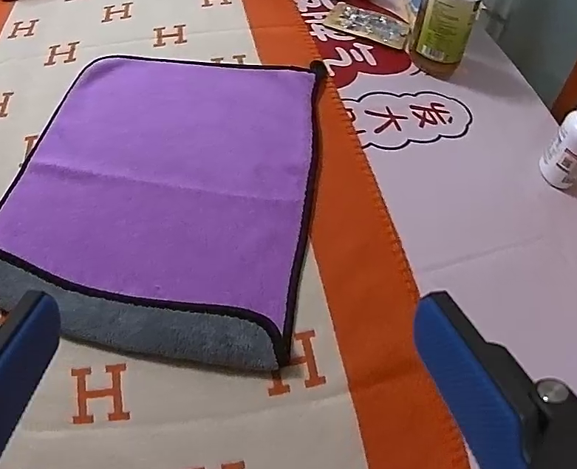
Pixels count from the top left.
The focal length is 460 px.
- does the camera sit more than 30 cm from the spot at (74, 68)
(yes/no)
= yes
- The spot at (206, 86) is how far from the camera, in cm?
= 48.0
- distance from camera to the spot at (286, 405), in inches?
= 12.6
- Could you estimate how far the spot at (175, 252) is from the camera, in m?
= 0.373
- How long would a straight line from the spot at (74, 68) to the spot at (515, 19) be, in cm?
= 77.0
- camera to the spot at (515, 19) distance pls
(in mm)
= 717
